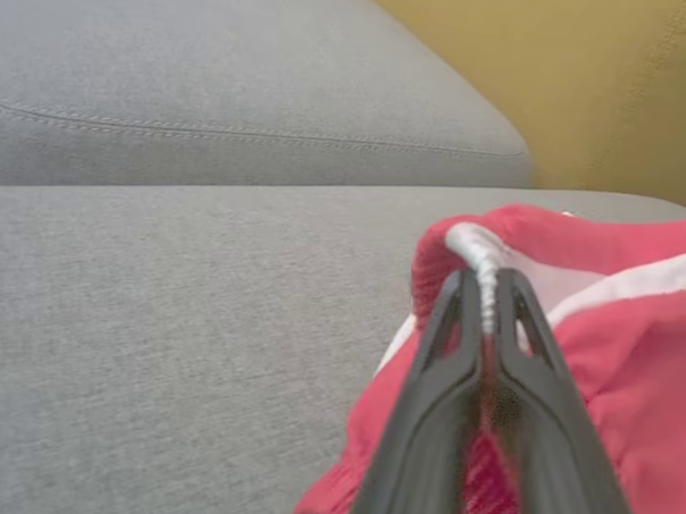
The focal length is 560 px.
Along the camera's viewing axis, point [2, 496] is 0.162 metres out.
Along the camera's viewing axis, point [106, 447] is 0.178 metres out.
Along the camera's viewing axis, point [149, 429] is 0.184 metres out.
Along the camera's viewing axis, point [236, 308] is 0.236 metres out.
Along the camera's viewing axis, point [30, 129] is 0.420 metres out.
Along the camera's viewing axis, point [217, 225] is 0.285 metres out.
